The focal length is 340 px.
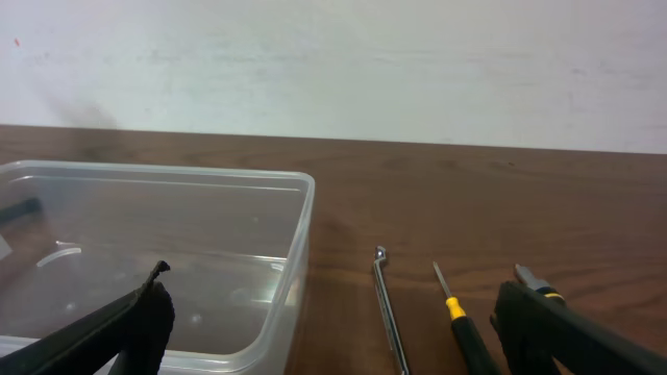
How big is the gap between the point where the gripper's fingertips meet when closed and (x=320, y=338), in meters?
0.203

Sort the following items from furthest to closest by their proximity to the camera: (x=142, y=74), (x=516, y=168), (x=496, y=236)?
(x=142, y=74) > (x=516, y=168) > (x=496, y=236)

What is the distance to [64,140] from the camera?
642 mm

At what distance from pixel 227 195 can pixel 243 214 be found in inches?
0.98

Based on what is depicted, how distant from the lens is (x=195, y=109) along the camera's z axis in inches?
24.89

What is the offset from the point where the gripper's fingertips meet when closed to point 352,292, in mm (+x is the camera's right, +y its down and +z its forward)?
(21, 65, 224)

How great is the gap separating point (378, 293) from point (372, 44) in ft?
1.280

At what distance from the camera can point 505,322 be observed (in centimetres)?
9.2

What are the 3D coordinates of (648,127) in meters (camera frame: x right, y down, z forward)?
(0.512, -0.094, 0.539)

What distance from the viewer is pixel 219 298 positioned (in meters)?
0.312

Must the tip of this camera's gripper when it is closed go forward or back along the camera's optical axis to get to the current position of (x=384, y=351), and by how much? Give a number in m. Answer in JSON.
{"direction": "forward", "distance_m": 0.172}

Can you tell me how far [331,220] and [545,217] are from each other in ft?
0.869

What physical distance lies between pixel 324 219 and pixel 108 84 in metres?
0.516

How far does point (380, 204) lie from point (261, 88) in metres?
0.310

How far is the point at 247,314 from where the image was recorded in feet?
0.975

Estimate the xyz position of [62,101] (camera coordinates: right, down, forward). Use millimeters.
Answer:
(-532, -168, 663)

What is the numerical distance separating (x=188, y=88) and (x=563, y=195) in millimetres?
626

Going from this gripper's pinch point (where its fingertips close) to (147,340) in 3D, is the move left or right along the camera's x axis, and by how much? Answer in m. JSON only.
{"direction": "left", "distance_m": 0.046}

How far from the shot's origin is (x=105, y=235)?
376 mm

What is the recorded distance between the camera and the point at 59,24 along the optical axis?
0.583m

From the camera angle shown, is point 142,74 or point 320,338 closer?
point 320,338

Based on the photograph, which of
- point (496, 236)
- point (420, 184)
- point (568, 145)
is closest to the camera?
point (496, 236)

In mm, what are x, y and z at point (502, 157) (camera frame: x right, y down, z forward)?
(284, -47, 555)

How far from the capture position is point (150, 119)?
2.154 ft

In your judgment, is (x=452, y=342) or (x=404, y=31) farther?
(x=404, y=31)

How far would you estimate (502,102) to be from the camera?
1.807 ft

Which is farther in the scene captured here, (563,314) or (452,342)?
(452,342)
